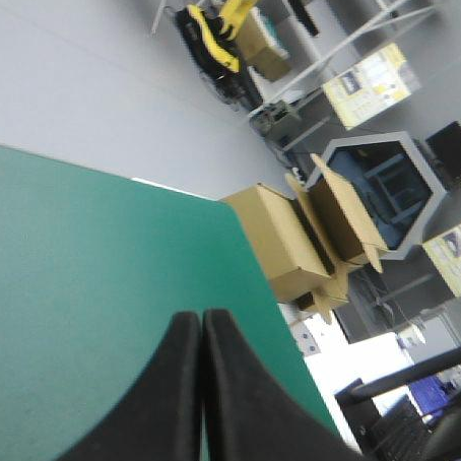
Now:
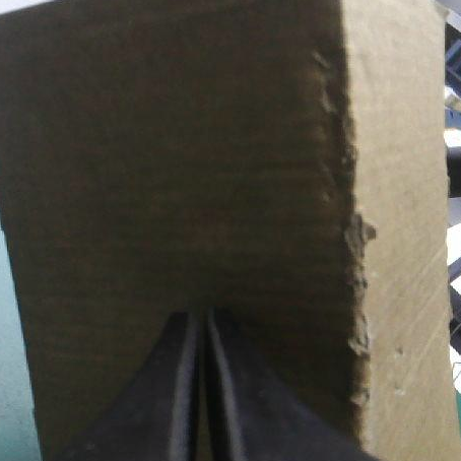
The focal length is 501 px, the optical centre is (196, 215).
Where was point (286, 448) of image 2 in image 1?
on the gripper
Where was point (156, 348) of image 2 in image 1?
on the gripper
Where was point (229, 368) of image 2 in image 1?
on the gripper
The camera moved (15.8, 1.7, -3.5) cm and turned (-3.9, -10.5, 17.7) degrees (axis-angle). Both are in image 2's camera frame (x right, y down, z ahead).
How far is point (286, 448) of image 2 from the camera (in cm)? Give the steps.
In image 1: it moves with the camera, so can't triangulate
Depth ~ 6.5 cm
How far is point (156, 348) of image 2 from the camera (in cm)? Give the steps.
In image 1: it moves with the camera, so can't triangulate
Depth ~ 9.7 cm
